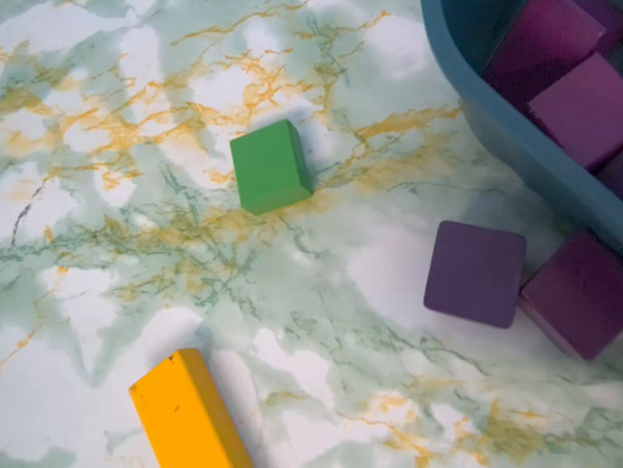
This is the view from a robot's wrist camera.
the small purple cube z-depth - 14.8 centimeters
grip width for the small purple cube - 3.0 centimeters
